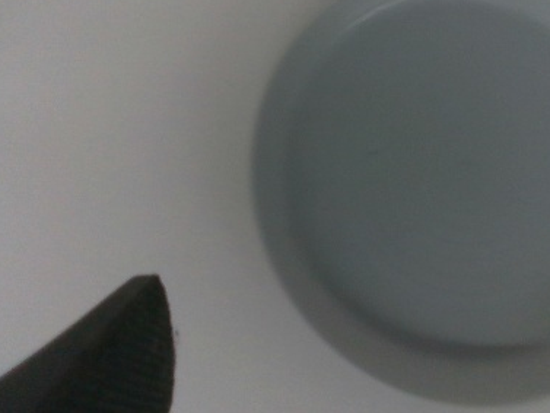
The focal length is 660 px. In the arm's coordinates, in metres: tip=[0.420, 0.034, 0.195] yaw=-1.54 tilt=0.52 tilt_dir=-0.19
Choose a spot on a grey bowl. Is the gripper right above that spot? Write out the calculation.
Grey bowl: pixel (471, 172)
Going straight down, the gripper lands at: (321, 280)
Offset right in the picture ≈ 0.067 m
Offset up in the picture ≈ 0.045 m
Picture right, in the arm's axes = (cos(yaw), sin(yaw)) = (cos(-1.54), sin(-1.54)) = (0.031, -1.000)
Picture up, in the arm's axes = (-sin(yaw), cos(yaw)) = (1.000, 0.031)
Move = offset right × picture right + offset up × picture up = 0.067 × (0.031, -1.000) + 0.045 × (1.000, 0.031) = (0.047, -0.066) m
New position = tip + move = (0.420, 0.034) + (0.047, -0.066) = (0.467, -0.032) m
Length of the move = √(0.047² + (-0.066)²) = 0.081 m
Lined up (within 0.02 m)? 0.081 ≥ 0.02, so no
